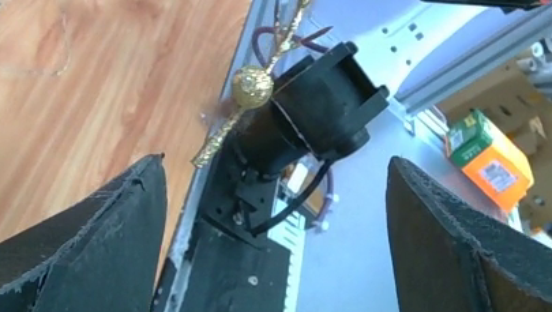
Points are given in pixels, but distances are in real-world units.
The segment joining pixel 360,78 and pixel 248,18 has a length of twenty-six centimetres.
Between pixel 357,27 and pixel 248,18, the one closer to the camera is pixel 248,18.
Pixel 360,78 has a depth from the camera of forty-nine centimetres.
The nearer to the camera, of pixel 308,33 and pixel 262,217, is pixel 262,217.
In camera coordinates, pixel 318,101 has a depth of forty-eight centimetres.
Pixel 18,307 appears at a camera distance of seven centimetres.
